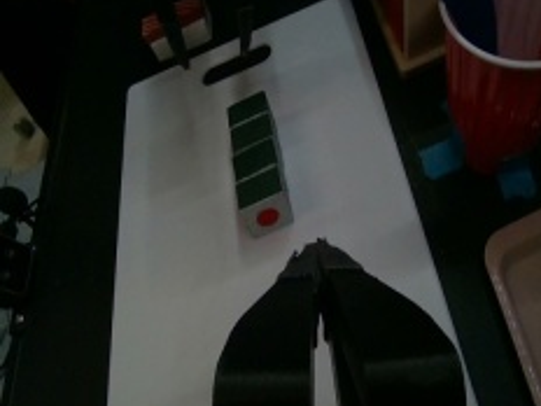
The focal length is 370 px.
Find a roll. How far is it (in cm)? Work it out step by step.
Location: (257, 164)
Edges: (233, 169), (282, 160)
Span in pixels = sqrt((282 - 233)^2 + (169 - 160)^2) = 50 px
Real span ≈ 4.0 cm
Distance = focal length * real span / span in pixels = 370 * 4.0 / 50 = 29.6 cm
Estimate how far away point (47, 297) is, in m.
0.34
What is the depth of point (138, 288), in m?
0.32
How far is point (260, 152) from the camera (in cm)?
29.6
